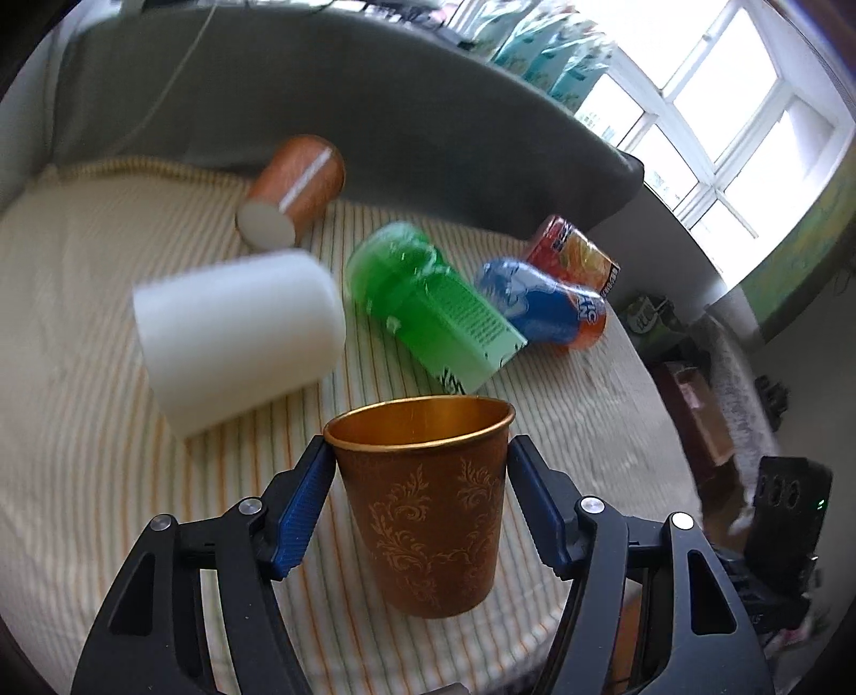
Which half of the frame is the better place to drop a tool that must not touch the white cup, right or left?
right
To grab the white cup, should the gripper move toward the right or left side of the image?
left
